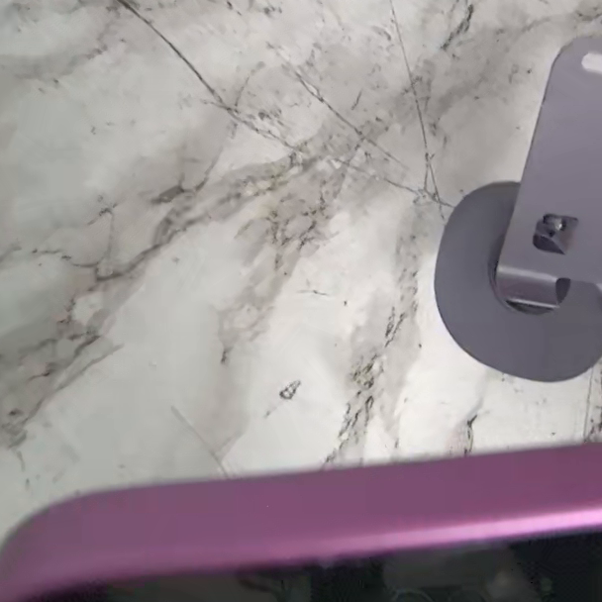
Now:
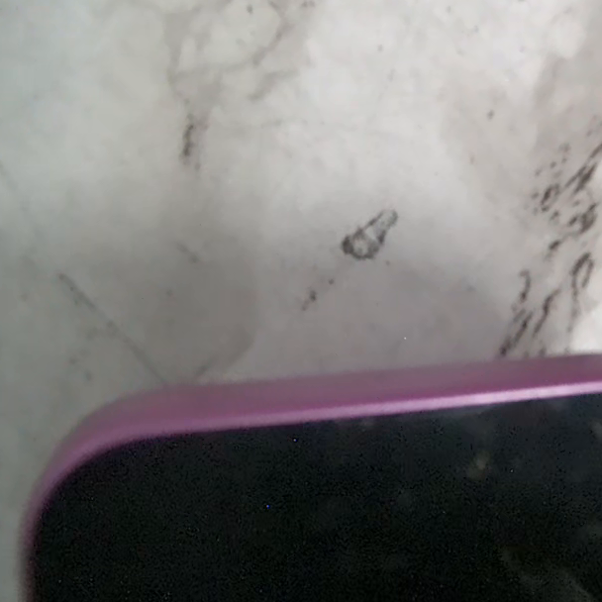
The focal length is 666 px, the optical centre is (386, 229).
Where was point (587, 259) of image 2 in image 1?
[371, 398]
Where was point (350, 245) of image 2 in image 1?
[282, 393]
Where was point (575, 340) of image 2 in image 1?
[368, 428]
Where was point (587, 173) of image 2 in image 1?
[370, 366]
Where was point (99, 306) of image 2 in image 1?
[186, 419]
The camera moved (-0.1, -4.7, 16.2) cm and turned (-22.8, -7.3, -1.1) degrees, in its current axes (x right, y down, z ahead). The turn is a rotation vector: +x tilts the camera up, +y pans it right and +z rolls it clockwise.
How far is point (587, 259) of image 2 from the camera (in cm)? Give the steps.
Same point in image 1: (371, 398)
Lens distortion: small, but non-square pixels can throw off triangulation
Estimated depth ≈ 9.5 cm
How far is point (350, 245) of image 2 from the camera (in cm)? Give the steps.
Same point in image 1: (282, 393)
Lens distortion: small, but non-square pixels can throw off triangulation
Estimated depth ≈ 9.3 cm
